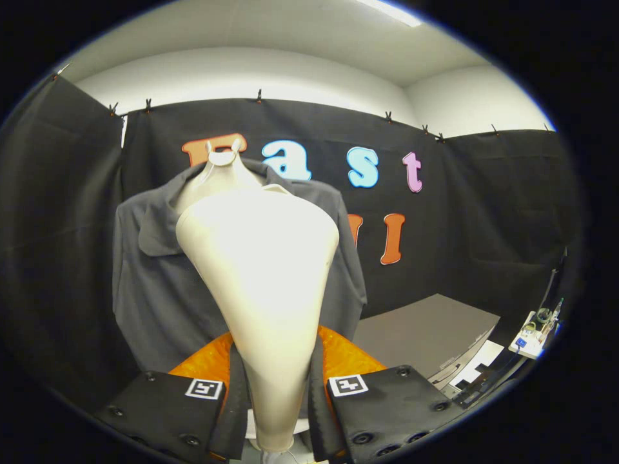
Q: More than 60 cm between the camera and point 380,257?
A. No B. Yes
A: B
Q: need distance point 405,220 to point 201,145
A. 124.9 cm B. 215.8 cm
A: A
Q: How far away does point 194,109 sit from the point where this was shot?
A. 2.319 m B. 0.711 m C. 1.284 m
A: B
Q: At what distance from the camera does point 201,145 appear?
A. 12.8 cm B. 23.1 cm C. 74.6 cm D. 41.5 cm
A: C
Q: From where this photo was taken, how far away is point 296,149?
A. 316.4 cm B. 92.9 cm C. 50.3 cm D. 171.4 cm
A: B
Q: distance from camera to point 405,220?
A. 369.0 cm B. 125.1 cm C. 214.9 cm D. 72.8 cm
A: B
